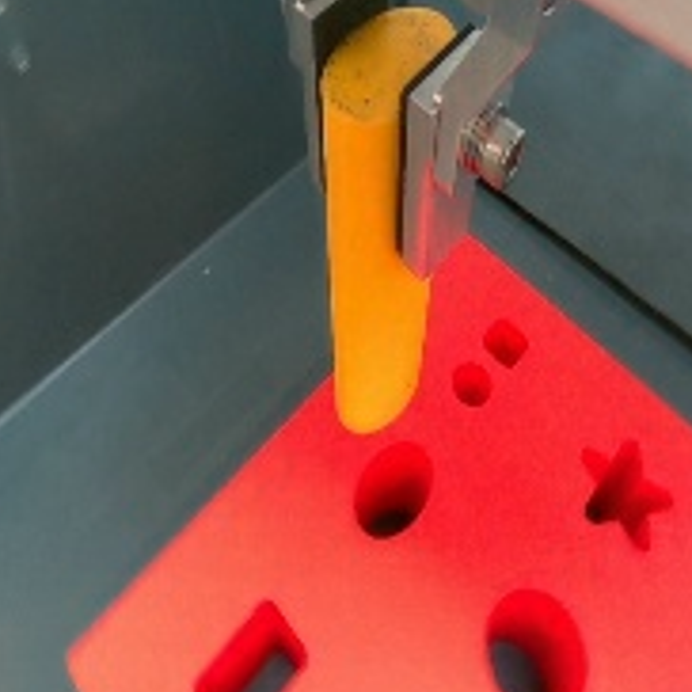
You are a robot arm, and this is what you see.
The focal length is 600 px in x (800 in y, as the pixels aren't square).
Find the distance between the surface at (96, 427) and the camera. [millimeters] about 312 millimeters
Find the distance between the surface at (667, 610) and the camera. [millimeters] about 219 millimeters
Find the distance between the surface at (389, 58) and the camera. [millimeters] about 127 millimeters
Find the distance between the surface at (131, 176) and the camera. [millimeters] about 323 millimeters
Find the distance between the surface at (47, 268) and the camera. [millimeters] about 307 millimeters
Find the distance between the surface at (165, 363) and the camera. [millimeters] about 330 millimeters
